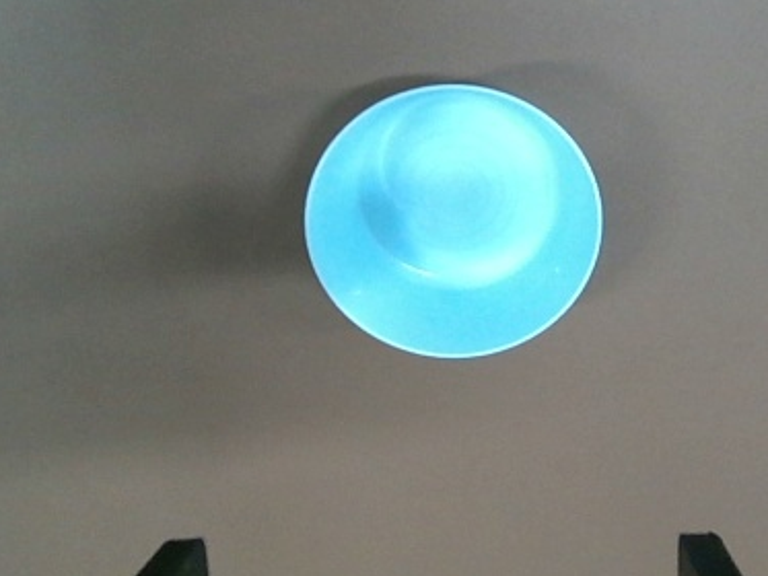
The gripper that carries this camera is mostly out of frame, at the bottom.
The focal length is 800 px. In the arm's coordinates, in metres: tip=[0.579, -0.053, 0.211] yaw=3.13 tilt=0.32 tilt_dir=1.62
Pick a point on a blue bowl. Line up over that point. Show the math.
Blue bowl: pixel (454, 206)
Spot straight below the gripper: (458, 189)
Gap right in the image ≈ -0.002 m
Gap up in the image ≈ -0.008 m
Image right, in the arm's axes = (cos(yaw), sin(yaw)) = (cos(3.13), sin(3.13)) = (-1.000, 0.012)
Image up, in the arm's axes = (-sin(yaw), cos(yaw)) = (-0.012, -1.000)
Move = gap right * image right + gap up * image up = -0.002 * (-1.000, 0.012) + (-0.008) * (-0.012, -1.000) = (0.002, 0.008) m
New position = tip + move = (0.579, -0.053) + (0.002, 0.008) = (0.581, -0.045) m
Distance to move = sqrt(0.002^2 + 0.008^2) = 0.008 m
Lined up already (within 0.02 m)? 0.008 < 0.02, so yes
